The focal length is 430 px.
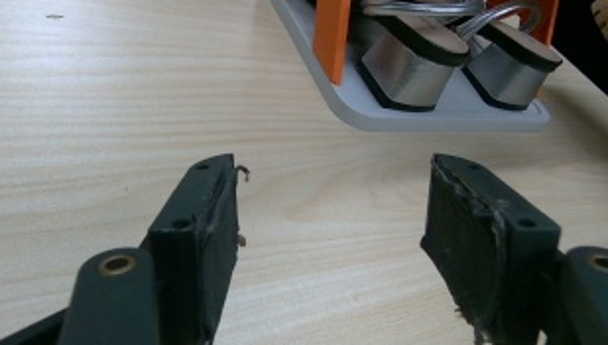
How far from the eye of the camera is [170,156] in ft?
0.67

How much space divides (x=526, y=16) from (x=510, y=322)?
16.38 inches

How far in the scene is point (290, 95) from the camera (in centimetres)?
28.0

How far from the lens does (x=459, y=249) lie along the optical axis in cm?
8.9

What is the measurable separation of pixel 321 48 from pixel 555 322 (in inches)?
9.88

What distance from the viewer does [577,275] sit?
0.206ft

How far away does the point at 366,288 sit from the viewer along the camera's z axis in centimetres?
20.5

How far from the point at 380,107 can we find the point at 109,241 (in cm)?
19.5

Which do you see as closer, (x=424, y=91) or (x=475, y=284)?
(x=475, y=284)

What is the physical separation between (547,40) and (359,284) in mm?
314

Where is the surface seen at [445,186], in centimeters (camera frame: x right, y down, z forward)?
(3.1, 0.3, 9.5)

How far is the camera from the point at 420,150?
11.86 inches

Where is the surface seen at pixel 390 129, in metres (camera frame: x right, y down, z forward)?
(0.060, -0.030, 0.297)

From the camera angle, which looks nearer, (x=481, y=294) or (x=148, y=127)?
(x=481, y=294)

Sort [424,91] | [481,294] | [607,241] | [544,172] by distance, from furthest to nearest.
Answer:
[544,172], [607,241], [424,91], [481,294]

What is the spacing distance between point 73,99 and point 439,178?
0.18 metres

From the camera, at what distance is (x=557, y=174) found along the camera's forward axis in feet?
1.19

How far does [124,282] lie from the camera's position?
6.3cm

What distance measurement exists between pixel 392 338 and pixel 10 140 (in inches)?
7.30

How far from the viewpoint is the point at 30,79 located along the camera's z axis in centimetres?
20.1

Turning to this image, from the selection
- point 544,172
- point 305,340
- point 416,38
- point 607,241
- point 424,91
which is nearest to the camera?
point 305,340

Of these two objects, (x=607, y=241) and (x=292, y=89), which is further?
(x=607, y=241)

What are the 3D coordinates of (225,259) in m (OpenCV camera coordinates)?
(-0.016, 0.018, 0.089)
